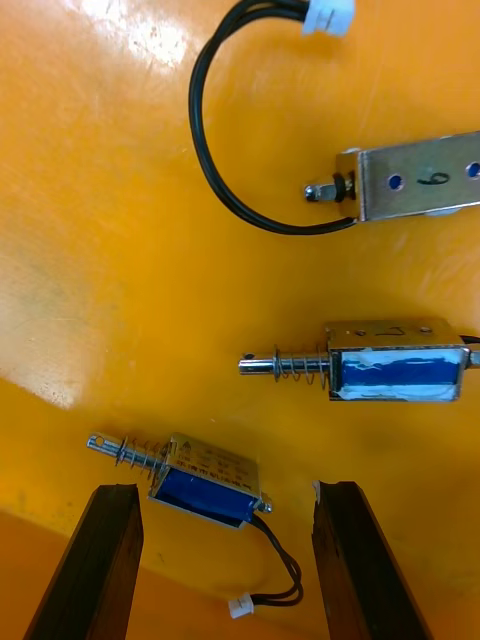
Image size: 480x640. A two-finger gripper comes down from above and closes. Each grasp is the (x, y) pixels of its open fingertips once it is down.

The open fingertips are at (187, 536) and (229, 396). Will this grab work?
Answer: Yes

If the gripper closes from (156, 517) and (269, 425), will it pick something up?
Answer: Yes

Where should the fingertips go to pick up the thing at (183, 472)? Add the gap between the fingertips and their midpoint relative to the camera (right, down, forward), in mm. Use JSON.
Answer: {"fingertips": [[166, 508], [216, 422]], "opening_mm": 39, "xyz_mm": [-12, 48, 119]}

